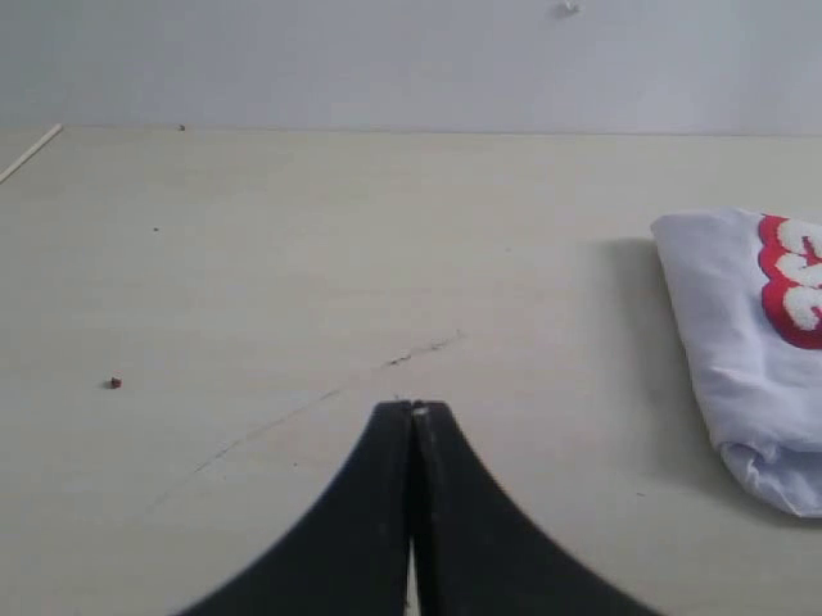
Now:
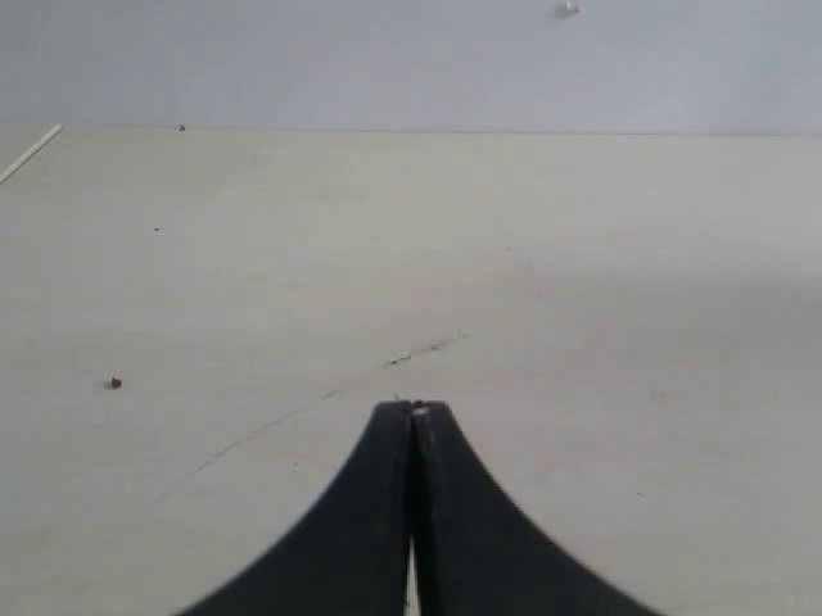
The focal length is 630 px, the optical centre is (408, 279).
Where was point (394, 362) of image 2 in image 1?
[394, 363]
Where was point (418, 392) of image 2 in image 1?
[417, 392]
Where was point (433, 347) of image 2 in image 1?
[432, 347]
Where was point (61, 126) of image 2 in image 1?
[60, 126]
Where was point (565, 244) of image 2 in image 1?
[565, 244]
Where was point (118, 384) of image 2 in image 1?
[118, 384]
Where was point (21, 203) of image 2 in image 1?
[20, 203]
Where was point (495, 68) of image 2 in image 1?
[494, 68]
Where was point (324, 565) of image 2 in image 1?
on the gripper
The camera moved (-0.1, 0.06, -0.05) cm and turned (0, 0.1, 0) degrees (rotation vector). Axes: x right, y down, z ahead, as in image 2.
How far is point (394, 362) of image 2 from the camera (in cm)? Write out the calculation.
In image 1: (394, 363)
Lens distortion: small
With the camera's turn undone = (394, 363) rotated by (0, -0.1, 0) degrees = (393, 363)
Parallax in x = 393 - 394 = -1 px, too small to triangulate
Estimated depth ~ 38.5 cm
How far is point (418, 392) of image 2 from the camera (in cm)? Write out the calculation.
In image 1: (417, 392)
Lens distortion: small
With the camera's turn undone = (417, 392) rotated by (0, -0.1, 0) degrees = (416, 392)
Parallax in x = 416 - 418 = -2 px, too small to triangulate
Estimated depth ~ 36.5 cm
